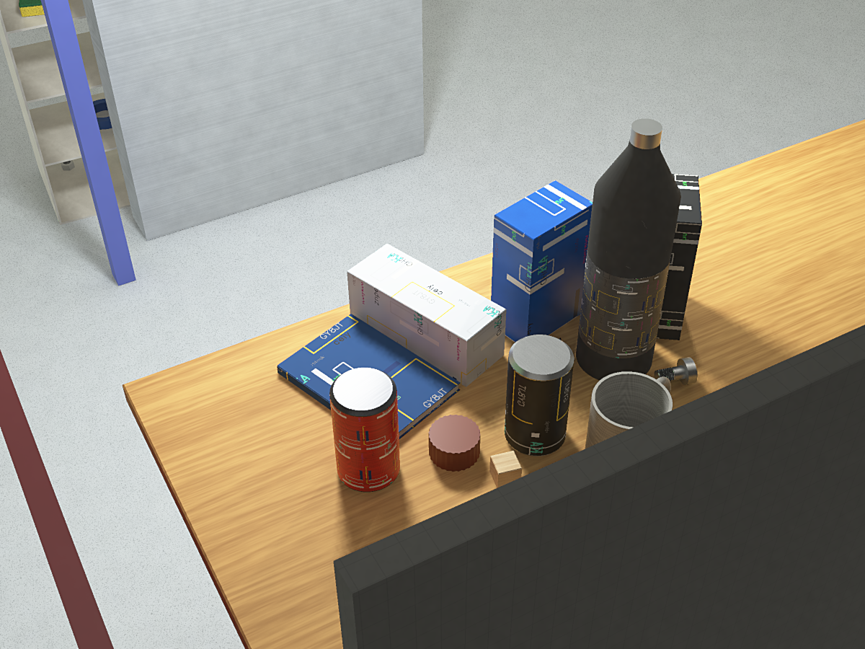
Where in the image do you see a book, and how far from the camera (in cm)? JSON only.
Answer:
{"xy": [370, 352], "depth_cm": 128.6}

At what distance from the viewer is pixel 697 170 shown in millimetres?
3087

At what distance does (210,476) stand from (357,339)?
24.3cm

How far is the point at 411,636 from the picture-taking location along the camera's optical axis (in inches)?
21.32

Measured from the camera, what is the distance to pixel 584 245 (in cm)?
127.2

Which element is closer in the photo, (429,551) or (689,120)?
(429,551)

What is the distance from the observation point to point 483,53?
3576 millimetres

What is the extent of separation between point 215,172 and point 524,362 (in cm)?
189.3

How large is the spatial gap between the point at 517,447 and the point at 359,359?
0.218 metres

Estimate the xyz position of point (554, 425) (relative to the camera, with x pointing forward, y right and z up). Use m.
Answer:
(1.152, 0.126, -0.104)

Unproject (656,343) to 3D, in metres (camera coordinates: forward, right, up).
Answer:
(1.311, 0.263, -0.022)

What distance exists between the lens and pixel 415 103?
3026mm

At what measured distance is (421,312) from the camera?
1.245 m

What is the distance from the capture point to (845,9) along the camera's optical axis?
3784mm

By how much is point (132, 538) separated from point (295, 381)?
107.6 cm

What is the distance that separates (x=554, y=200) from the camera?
124.4 cm

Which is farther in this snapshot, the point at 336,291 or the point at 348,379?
the point at 336,291

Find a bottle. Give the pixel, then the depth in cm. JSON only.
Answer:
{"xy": [628, 257], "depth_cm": 114.0}

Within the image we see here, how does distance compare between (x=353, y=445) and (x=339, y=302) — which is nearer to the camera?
(x=353, y=445)
